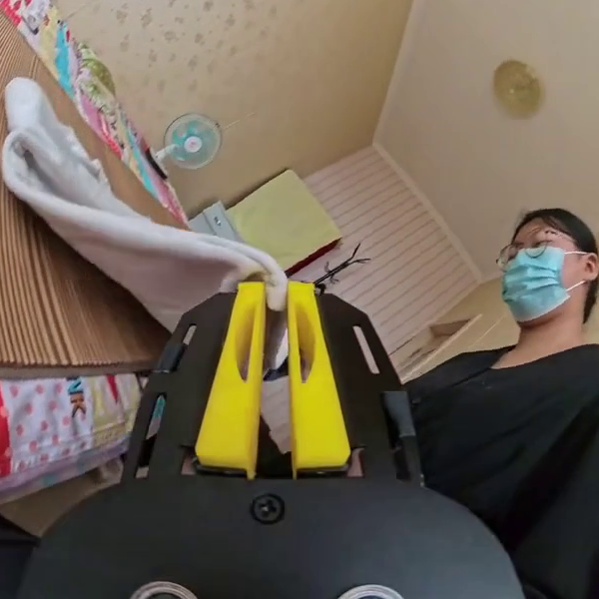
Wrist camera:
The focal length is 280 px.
The distance from the camera to the spot at 108,100 is 0.97 m.
The distance from the camera to the spot at 332,66 is 1.99 m.
The distance from the camera to the spot at 419,283 is 3.30 m.
